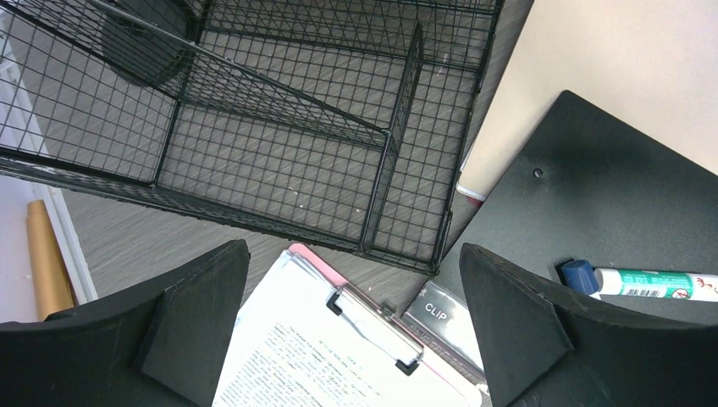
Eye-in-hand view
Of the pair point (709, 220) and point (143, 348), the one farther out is point (709, 220).
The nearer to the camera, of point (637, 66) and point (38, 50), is point (637, 66).
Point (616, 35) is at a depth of 31 cm.
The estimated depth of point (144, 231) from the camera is 39 cm.
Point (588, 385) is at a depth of 7 cm.
